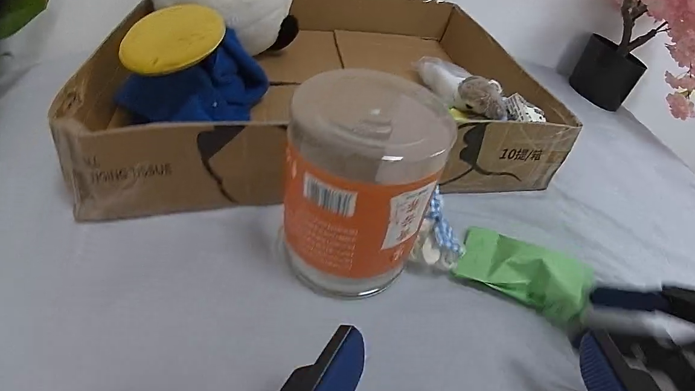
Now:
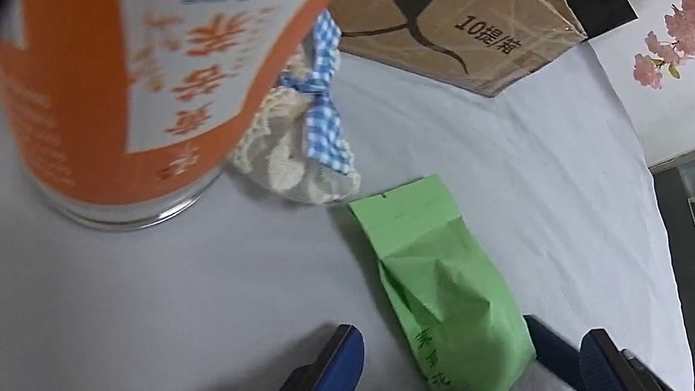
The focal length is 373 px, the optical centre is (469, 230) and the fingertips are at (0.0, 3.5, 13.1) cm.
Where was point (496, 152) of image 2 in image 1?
[557, 223]
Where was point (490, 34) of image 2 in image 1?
[521, 154]
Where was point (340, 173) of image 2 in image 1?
[457, 252]
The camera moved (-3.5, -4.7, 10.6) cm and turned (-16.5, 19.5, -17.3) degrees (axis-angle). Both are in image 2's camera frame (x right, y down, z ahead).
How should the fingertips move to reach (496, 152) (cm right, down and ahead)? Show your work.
In image 1: (557, 223)
Lens distortion: too large to triangulate
Estimated depth ≈ 21.8 cm
Right of the camera = (x - centre x) × depth / focal length = (496 - 469) × 21.8 / 373 = 1.6 cm
Down from the camera = (y - centre y) × depth / focal length = (152 - 230) × 21.8 / 373 = -4.6 cm
From the fingertips = (right, down, depth) - fingertips = (1.6, -4.6, 21.8) - (0.0, 3.5, 13.1) = (1.6, -8.1, 8.7) cm
Between the fingers? no
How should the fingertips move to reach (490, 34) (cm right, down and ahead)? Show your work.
In image 1: (521, 154)
Lens distortion: significant, but it mostly cancels in the depth
Corrected for the turn = (521, 154) rotated by (16.5, -19.5, 17.3) degrees = (433, 34)
Shift in x = 433 - 490 = -57 px
Pixels from centre = 433 - 469 = -36 px
Depth = (focal length × move right - pixels from centre × move ahead) / shift = (373 × (-3.5) - (-36) × 10.6) / (-57) = (-1305.5 - (-381.6)) / (-57) = -923.9 / (-57) = 16.2 cm
Right of the camera ≈ 1.0 cm
Down from the camera ≈ -9.4 cm
From the fingertips = (right, down, depth) - fingertips = (1.0, -9.4, 16.2) - (0.0, 3.5, 13.1) = (1.0, -12.9, 3.1) cm
Between the fingers? no
